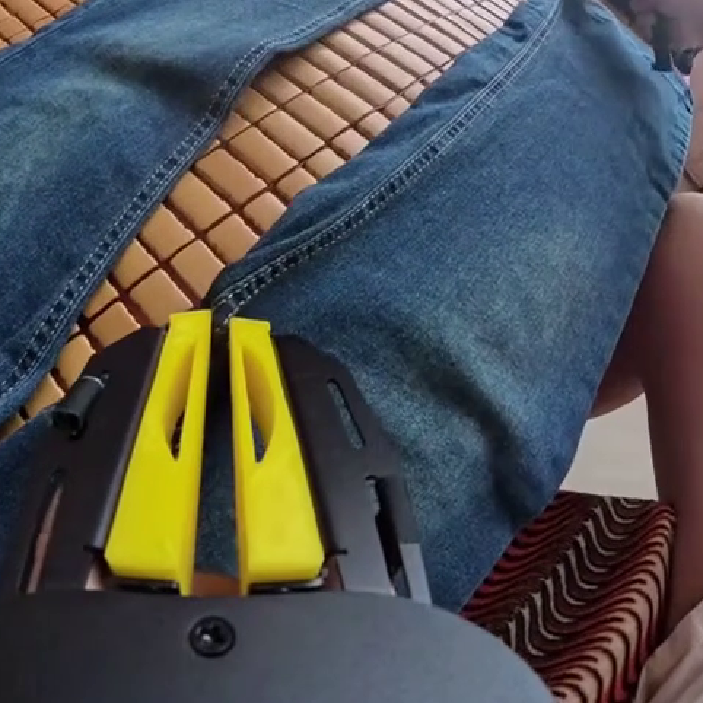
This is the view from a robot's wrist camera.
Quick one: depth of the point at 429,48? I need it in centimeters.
35.3

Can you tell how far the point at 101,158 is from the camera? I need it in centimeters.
23.4

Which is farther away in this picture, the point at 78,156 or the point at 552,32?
point at 552,32

